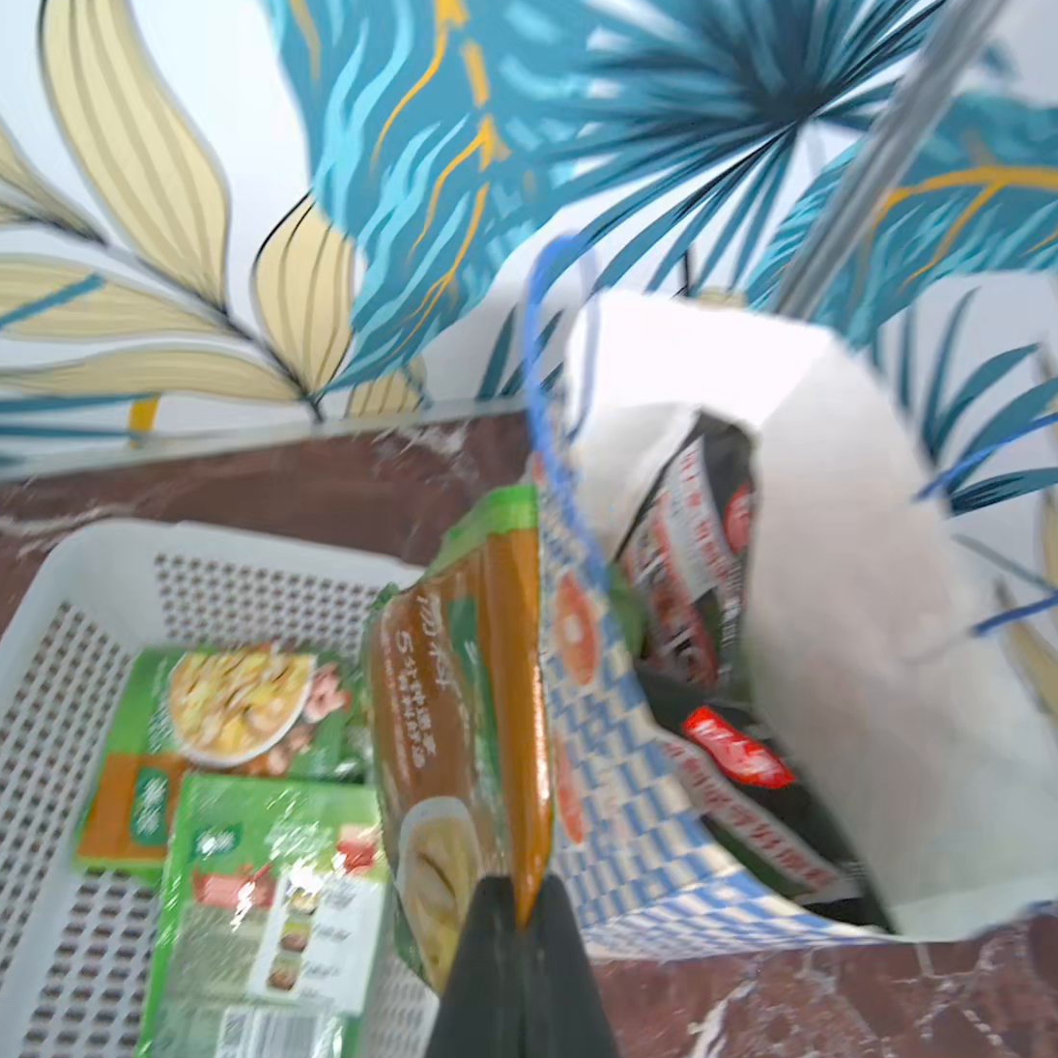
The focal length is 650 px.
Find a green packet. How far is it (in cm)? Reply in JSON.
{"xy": [275, 871], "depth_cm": 38.7}
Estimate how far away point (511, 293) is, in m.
0.613
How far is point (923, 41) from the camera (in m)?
0.565
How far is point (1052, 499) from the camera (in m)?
0.558
